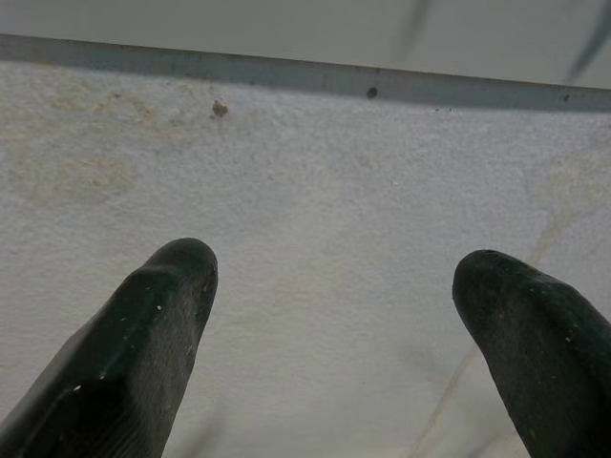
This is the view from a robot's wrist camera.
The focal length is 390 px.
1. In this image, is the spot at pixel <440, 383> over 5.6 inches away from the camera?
yes
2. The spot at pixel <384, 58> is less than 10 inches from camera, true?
yes
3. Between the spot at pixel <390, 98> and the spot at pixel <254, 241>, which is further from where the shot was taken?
spot at pixel <254, 241>
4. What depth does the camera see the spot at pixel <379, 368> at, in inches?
10.6
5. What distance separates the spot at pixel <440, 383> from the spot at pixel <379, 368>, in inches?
2.7
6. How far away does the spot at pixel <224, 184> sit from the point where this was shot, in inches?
5.9
